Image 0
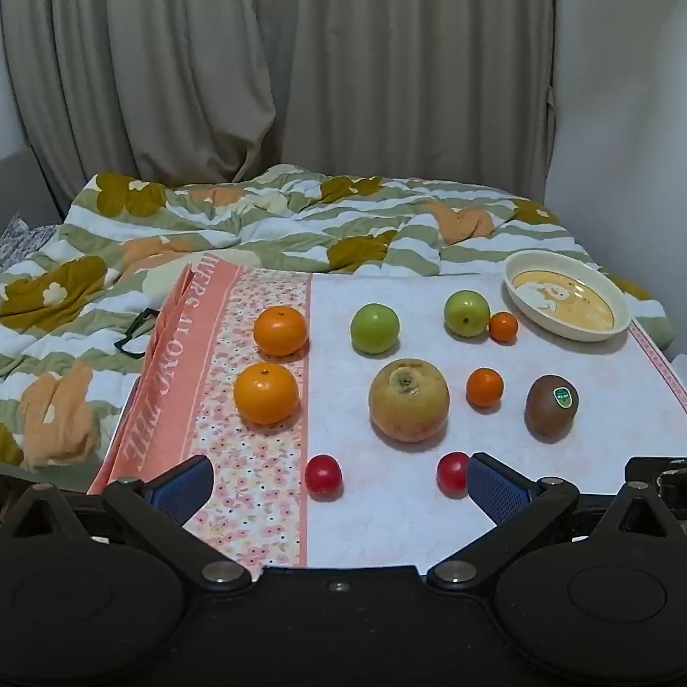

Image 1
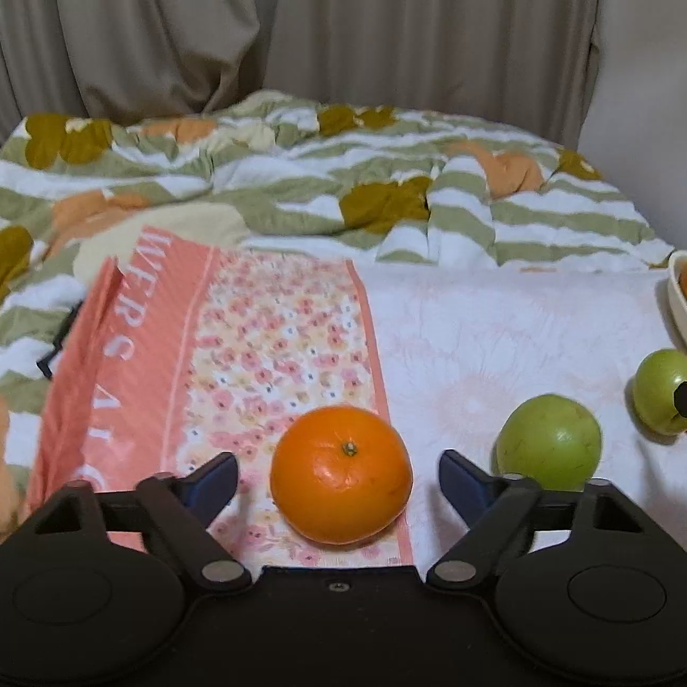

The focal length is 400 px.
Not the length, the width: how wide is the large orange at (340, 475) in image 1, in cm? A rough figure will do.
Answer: 6
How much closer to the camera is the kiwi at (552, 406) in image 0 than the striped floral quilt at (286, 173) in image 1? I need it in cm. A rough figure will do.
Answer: 35
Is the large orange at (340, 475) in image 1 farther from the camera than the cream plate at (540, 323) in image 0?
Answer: no
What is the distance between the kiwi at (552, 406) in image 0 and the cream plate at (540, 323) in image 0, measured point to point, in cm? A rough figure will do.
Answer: 16
